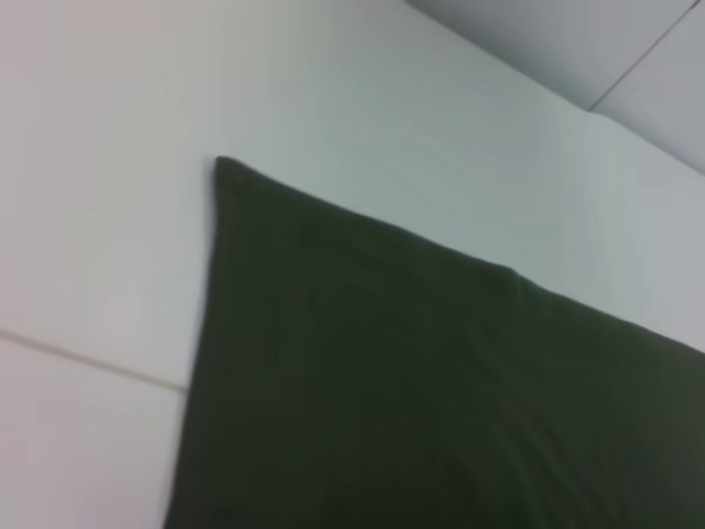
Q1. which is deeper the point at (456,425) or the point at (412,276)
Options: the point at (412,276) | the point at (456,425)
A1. the point at (412,276)

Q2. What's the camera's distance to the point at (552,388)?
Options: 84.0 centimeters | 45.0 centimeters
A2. 45.0 centimeters

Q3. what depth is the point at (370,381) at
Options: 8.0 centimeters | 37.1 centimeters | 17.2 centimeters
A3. 37.1 centimeters

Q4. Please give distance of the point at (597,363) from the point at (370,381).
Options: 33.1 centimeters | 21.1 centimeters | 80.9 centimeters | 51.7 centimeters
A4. 21.1 centimeters

